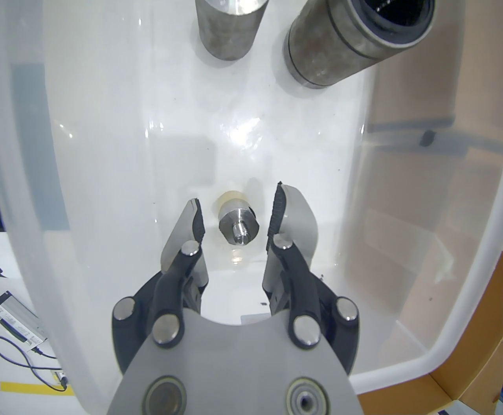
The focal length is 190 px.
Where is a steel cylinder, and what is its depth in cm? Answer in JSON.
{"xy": [228, 28], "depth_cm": 8.8}
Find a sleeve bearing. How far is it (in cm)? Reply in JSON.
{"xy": [353, 39], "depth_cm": 7.4}
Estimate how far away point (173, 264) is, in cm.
8.0
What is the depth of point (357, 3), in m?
0.066
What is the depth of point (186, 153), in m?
0.143
